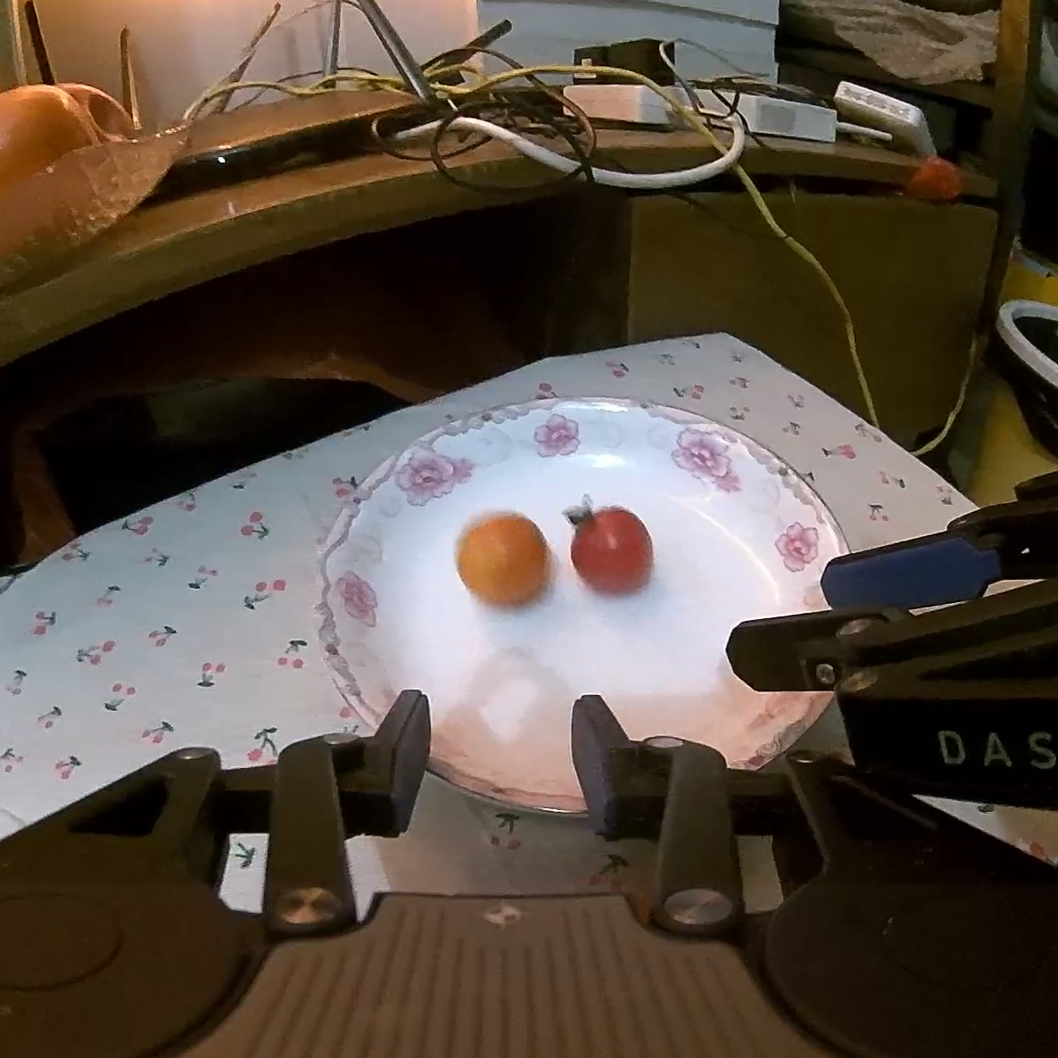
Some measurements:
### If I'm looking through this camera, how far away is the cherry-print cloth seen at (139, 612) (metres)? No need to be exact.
0.26 m

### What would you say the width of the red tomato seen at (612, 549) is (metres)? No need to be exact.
0.03 m

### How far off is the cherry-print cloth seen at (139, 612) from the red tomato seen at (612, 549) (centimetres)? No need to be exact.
20 cm

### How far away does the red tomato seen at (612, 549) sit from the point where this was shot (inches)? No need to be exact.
9 in

